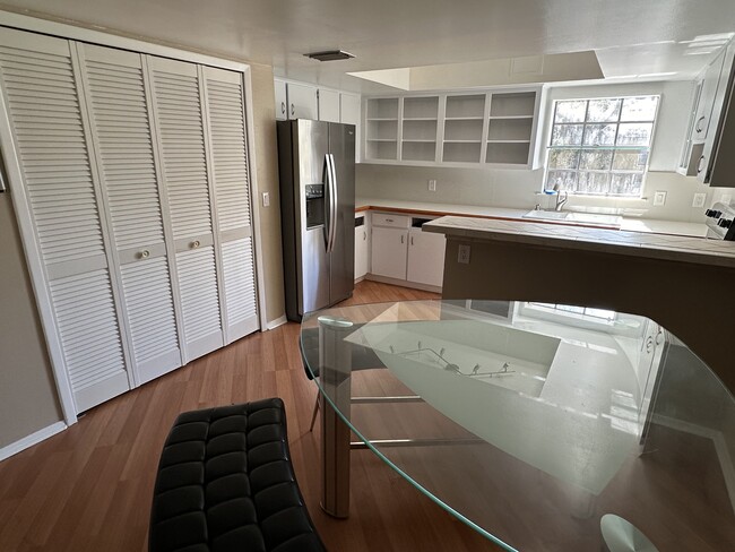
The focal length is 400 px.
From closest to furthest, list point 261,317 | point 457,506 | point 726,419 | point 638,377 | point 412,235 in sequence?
point 457,506 < point 726,419 < point 638,377 < point 261,317 < point 412,235

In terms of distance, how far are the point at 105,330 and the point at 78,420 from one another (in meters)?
0.53

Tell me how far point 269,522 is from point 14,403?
1.77 m

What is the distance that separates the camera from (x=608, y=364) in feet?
5.18

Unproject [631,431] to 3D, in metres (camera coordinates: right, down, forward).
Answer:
(0.78, 0.46, 1.20)

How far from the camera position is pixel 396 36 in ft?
6.99

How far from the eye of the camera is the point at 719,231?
248 cm

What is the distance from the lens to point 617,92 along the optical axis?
374 cm

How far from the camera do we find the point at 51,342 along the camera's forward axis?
7.00 ft

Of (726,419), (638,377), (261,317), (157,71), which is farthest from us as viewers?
(261,317)

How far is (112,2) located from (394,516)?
250cm

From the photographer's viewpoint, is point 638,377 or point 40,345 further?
point 40,345

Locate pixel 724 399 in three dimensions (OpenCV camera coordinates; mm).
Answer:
(1176, 408, 1328)

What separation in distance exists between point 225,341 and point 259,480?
6.72 ft

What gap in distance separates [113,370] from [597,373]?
2622 millimetres

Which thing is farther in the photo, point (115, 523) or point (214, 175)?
point (214, 175)

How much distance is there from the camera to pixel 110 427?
90.4 inches

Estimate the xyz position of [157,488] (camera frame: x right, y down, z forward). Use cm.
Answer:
(-66, 67, 127)

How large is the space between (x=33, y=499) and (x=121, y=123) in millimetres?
1936

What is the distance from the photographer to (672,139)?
3.62 metres

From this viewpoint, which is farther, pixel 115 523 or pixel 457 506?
pixel 115 523

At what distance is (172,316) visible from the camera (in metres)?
2.75

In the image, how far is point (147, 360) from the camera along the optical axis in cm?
266
